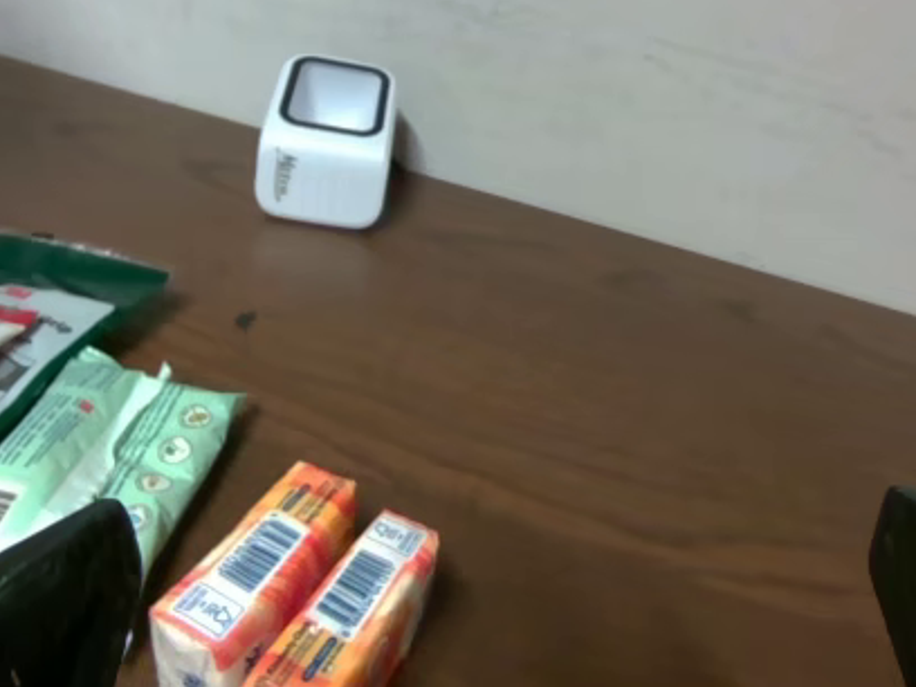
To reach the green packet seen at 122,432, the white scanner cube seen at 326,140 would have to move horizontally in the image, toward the left.
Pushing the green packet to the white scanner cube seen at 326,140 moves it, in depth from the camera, farther
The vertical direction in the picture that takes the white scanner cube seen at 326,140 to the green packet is down.
